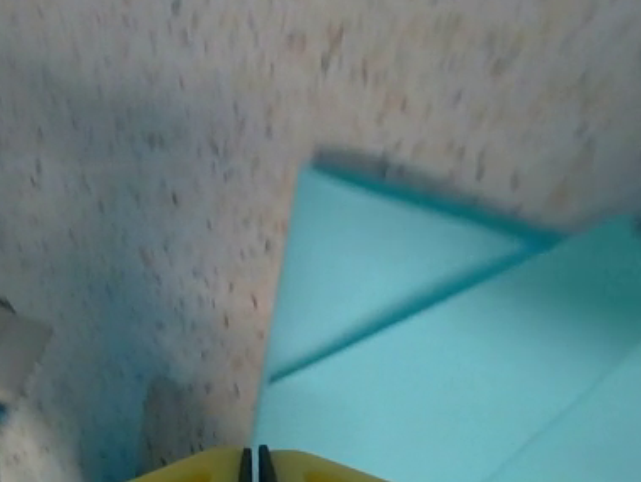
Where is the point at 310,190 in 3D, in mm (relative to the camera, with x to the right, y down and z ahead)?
(-3, -12, 160)

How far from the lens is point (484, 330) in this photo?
0.139 m

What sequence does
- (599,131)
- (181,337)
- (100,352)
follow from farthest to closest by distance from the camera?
(100,352) → (181,337) → (599,131)

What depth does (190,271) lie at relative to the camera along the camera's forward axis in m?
0.186

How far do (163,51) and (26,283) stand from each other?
109mm

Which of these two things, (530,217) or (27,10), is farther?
(27,10)

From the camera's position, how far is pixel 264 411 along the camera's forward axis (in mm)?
175

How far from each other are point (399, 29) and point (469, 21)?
1.5 centimetres

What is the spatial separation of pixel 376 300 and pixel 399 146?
3.5cm

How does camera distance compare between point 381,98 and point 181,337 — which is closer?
point 381,98

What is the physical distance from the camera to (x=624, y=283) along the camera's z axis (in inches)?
4.86

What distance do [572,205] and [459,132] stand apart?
26 millimetres

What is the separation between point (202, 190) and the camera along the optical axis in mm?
181

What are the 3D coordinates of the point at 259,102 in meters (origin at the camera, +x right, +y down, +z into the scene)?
(-0.016, -0.035, 0.167)

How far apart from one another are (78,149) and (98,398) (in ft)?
0.275

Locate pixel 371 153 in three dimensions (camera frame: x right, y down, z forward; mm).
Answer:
(11, -20, 150)

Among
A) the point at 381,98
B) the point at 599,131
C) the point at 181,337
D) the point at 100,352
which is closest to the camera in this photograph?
the point at 599,131

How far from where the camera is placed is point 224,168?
17.6cm

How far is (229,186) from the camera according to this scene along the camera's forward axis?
0.175m

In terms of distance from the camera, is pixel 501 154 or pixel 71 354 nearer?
pixel 501 154

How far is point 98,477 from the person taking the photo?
22.1cm

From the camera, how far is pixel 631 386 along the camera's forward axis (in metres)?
0.124
